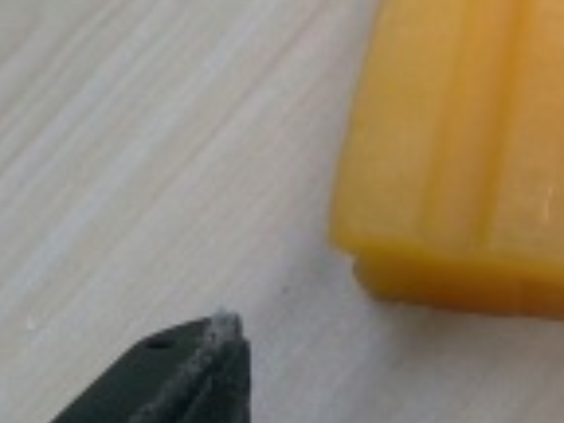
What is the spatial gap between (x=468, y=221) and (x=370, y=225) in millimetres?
15

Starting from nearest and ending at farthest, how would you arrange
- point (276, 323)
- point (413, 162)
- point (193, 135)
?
point (413, 162) < point (276, 323) < point (193, 135)

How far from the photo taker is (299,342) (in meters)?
0.16

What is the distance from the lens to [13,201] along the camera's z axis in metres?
0.19

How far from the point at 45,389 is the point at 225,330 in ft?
0.28

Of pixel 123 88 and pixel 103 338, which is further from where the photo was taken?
pixel 123 88

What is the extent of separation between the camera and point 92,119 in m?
0.19

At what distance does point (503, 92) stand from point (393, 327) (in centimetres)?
4.7

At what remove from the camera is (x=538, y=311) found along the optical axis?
13.9 centimetres

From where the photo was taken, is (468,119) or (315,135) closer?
(468,119)

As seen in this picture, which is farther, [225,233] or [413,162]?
[225,233]

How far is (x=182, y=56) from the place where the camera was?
0.631 feet

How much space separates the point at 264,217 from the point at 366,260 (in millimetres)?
40

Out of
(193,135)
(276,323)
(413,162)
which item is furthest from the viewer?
(193,135)

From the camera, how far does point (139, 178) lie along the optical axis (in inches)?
7.15

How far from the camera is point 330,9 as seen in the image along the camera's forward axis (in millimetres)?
188

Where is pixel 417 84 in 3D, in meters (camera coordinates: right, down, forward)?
(0.022, -0.020, 0.137)

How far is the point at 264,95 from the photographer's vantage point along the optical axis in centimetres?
18.3

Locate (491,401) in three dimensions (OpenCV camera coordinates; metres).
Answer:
(0.036, 0.033, 0.142)

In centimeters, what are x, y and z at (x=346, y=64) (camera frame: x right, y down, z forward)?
(1.4, -3.0, 18.1)

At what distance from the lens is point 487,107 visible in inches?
5.21

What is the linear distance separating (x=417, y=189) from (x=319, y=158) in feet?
0.15

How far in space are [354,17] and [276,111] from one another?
0.03 m
